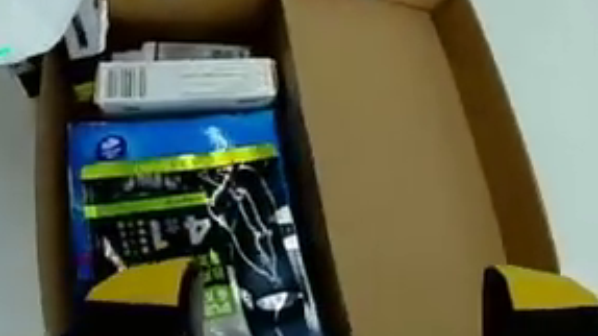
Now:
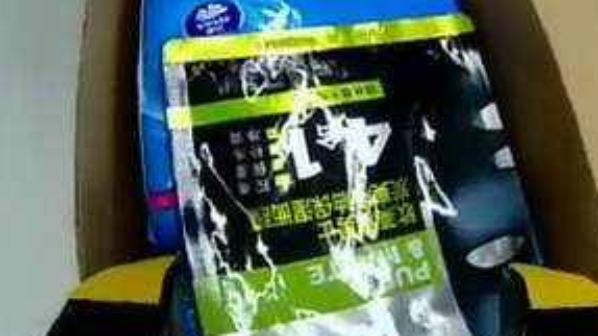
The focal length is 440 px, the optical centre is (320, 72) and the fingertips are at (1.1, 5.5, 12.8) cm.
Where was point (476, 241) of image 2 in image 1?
[265, 292]
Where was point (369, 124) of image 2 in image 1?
[197, 219]
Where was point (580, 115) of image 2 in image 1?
[335, 220]
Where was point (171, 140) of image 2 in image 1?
[86, 224]
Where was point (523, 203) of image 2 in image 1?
[303, 272]
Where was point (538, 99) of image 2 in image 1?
[313, 205]
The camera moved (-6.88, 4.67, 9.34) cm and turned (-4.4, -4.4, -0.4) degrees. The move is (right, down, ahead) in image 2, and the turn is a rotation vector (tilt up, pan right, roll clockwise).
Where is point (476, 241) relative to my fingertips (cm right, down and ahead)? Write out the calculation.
Match in image 1: (265, 292)
Lens distortion: too large to triangulate
Depth by eye ≈ 13.9 cm
Right of the camera ≈ 5.4 cm
Down from the camera ≈ 5.9 cm
Offset = (right, down, depth) - fingertips = (5.4, 5.9, 13.9) - (1.1, 5.5, 12.8) = (4.3, 0.4, 1.1) cm
Between the fingers? maybe
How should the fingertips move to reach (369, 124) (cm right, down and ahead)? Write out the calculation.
Match in image 1: (197, 219)
Lens distortion: too large to triangulate
Depth by eye ≈ 15.1 cm
Right of the camera = (x - centre x) × depth / focal length = (369 - 320) × 15.1 / 440 = 1.7 cm
Down from the camera = (y - centre y) × depth / focal length = (124 - 72) × 15.1 / 440 = 1.8 cm
Offset = (right, down, depth) - fingertips = (1.7, 1.8, 15.1) - (1.1, 5.5, 12.8) = (0.6, -3.7, 2.3) cm
Between the fingers? no
